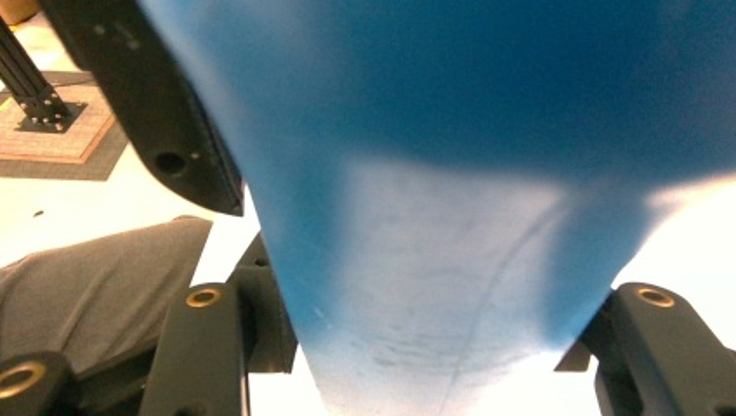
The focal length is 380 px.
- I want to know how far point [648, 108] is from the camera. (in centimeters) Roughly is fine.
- 3cm
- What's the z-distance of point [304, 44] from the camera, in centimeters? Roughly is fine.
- 3cm
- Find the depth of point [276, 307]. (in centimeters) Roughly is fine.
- 8cm
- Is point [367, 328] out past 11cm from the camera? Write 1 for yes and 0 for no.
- 0
